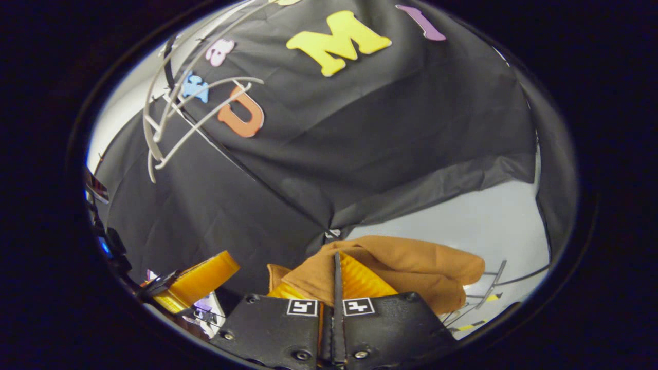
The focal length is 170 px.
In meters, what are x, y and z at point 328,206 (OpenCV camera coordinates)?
(-0.013, 0.137, 1.112)

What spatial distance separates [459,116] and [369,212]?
2.830ft

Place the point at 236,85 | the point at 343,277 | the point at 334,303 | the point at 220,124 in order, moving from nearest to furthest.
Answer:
the point at 334,303 < the point at 343,277 < the point at 236,85 < the point at 220,124

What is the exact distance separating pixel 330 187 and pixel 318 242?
1.662 ft

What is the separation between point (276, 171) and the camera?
3.105 ft

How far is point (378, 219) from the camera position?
3.528 feet

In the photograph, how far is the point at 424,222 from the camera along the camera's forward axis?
91.9cm

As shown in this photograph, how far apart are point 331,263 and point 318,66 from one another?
73.4 centimetres

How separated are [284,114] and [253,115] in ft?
0.601

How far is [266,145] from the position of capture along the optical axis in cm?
82.2

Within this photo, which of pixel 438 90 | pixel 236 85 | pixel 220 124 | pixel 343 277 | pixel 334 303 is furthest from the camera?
pixel 220 124

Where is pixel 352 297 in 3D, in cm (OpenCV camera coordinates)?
(1.3, 6.9, 7.3)

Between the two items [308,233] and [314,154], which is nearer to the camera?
[314,154]

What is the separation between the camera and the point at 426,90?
478 millimetres

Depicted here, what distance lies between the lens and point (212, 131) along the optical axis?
2.627 feet

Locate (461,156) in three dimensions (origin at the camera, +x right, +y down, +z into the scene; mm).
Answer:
(731, -203, 687)

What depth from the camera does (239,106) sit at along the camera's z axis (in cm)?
66.4

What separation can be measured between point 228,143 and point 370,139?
2.679ft

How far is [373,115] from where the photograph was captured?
62.5cm

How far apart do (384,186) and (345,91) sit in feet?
2.129

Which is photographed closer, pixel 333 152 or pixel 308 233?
pixel 333 152

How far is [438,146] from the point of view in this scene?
67.9 centimetres

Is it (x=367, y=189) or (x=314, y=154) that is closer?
(x=314, y=154)
